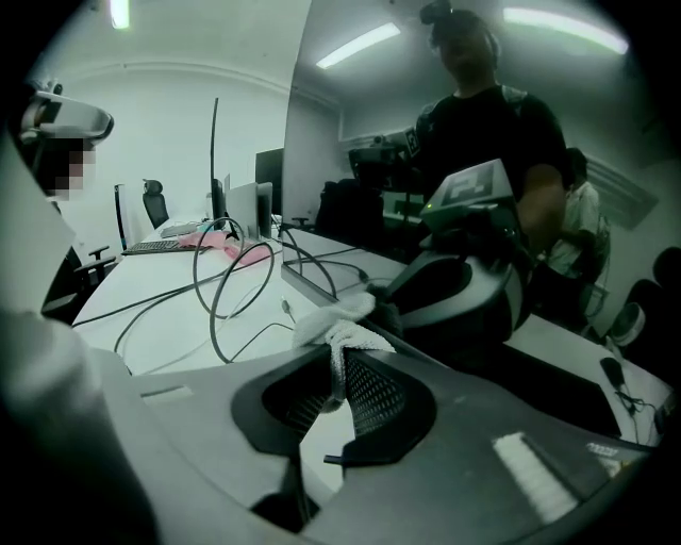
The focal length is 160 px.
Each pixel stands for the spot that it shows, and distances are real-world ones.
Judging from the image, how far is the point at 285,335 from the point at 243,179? Around 2892 millimeters
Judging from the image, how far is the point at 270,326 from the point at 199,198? Around 2765 millimeters
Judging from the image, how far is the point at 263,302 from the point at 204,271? Around 248 millimeters
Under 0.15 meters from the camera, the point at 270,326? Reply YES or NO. NO
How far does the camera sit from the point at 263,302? Around 295 millimeters
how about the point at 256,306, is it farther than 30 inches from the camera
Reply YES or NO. NO
